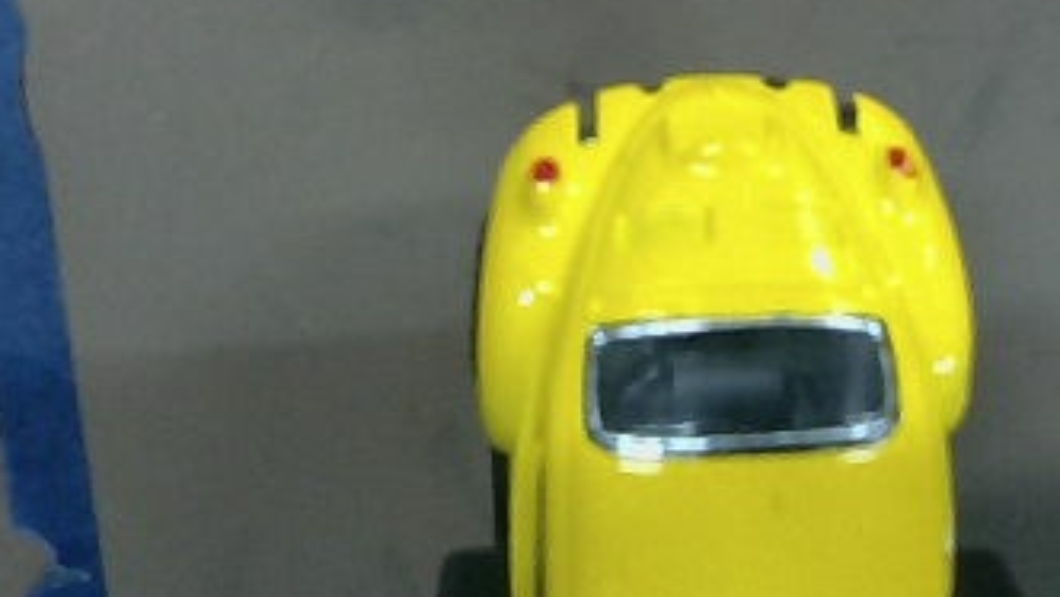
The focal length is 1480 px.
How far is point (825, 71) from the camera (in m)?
0.18
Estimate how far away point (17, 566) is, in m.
0.18
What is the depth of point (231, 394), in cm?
17.9
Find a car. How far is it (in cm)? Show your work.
Location: (729, 423)
Endpoints: (502, 472), (949, 472)
Span in pixels = 949 - 502 = 447 px
Actual span ≈ 4.1 cm
Distance = focal length × actual span / span in pixels = 1480 × 4.1 / 447 = 13.6 cm
